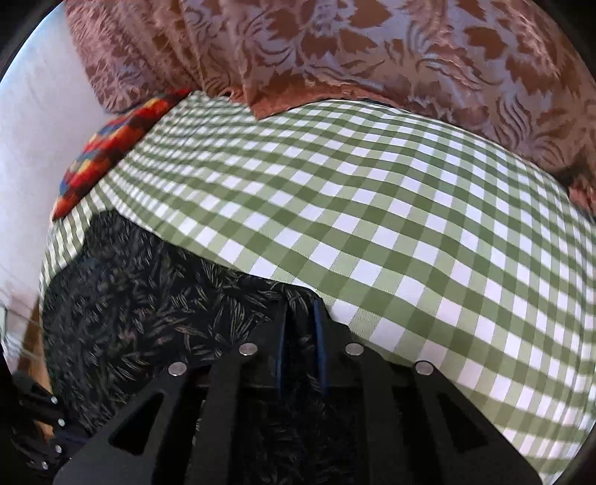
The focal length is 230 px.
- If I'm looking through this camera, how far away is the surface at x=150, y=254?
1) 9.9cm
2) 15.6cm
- 2
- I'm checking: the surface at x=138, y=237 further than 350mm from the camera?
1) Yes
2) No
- 2
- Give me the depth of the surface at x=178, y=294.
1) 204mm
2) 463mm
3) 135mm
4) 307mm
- 3
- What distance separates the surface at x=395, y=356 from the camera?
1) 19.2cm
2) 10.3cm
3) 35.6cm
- 2
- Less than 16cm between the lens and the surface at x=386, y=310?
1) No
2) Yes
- 2
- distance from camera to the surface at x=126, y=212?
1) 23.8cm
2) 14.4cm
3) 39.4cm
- 1
